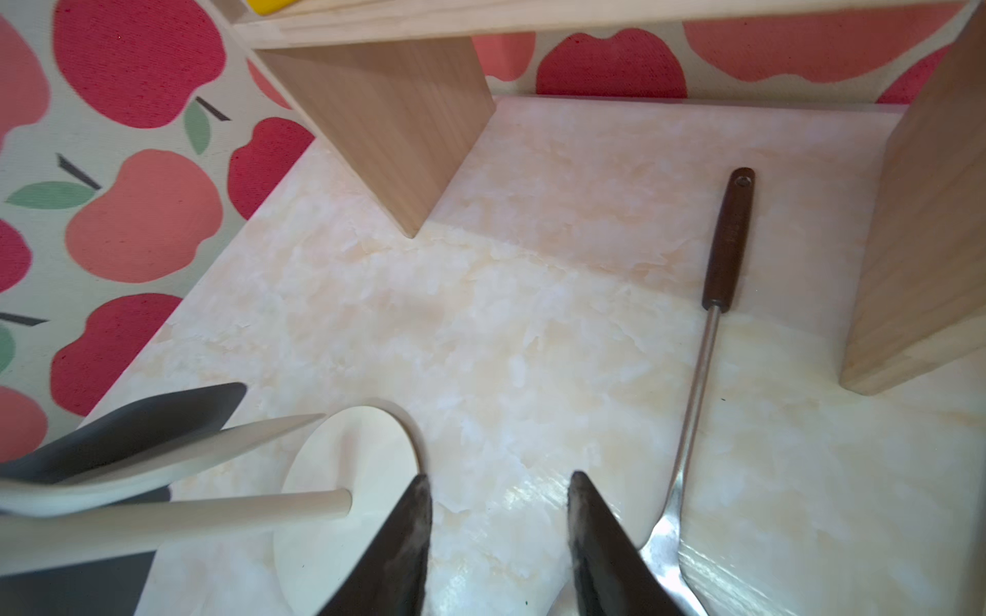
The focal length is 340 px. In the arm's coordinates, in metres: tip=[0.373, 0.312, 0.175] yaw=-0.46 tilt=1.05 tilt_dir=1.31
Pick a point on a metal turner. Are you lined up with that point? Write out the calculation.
Metal turner: pixel (727, 240)
Going straight down, the gripper lands at: (575, 512)
Gap right in the image ≈ 0.131 m
Gap up in the image ≈ 0.160 m
Image right, in the arm's axes = (cos(yaw), sin(yaw)) = (cos(-0.46), sin(-0.46)) = (0.896, -0.444)
Image up, in the arm's axes = (-sin(yaw), cos(yaw)) = (0.444, 0.896)
Move = gap right * image right + gap up * image up = 0.131 * (0.896, -0.444) + 0.160 * (0.444, 0.896) = (0.188, 0.085) m
New position = tip + move = (0.373, 0.312) + (0.188, 0.085) = (0.561, 0.397) m
Distance to move = sqrt(0.188^2 + 0.085^2) = 0.206 m
Lined up (within 0.02 m)? 0.206 >= 0.02, so no
